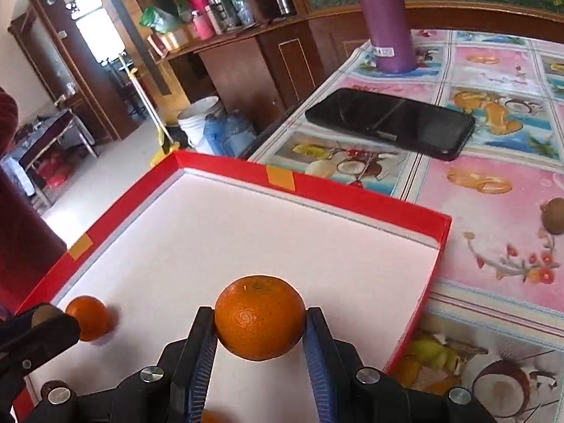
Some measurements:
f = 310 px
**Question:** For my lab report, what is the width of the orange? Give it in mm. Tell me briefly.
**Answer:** 34 mm

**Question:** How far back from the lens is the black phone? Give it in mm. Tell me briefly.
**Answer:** Close to 261 mm.

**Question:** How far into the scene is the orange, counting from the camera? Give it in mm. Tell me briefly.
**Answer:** Maybe 109 mm.

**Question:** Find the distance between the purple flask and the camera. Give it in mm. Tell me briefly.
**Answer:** Close to 297 mm.

